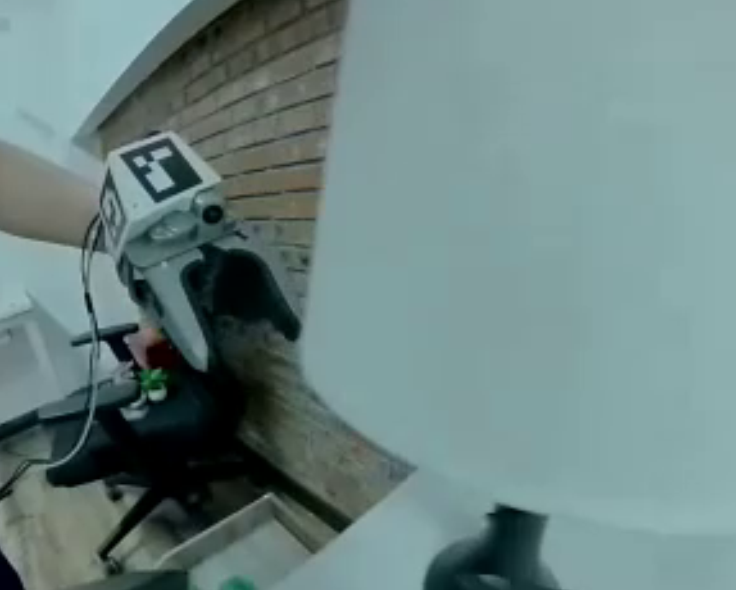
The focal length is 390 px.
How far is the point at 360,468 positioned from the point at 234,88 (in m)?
1.013

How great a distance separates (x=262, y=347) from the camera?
110.3 cm

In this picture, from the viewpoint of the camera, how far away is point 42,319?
1612 mm

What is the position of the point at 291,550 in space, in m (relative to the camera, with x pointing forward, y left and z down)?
(0.667, 0.151, 0.516)

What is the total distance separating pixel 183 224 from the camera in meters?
0.289

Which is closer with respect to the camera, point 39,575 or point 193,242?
point 193,242

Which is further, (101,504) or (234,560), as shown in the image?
(101,504)

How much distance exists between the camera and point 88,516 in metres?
1.098

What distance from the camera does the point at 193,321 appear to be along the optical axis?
0.258 meters

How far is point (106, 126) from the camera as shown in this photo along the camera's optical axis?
5.206 feet

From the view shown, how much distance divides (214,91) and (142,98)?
1.731ft

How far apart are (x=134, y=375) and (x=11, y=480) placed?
3.562ft

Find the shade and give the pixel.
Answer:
(611,168)

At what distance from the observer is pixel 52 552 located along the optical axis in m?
0.912

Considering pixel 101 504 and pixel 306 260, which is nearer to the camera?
pixel 306 260

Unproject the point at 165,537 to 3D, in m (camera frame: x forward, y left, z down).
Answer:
(1.023, 0.679, 0.795)

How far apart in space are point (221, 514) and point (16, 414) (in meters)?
1.479

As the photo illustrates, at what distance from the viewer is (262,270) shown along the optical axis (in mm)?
318
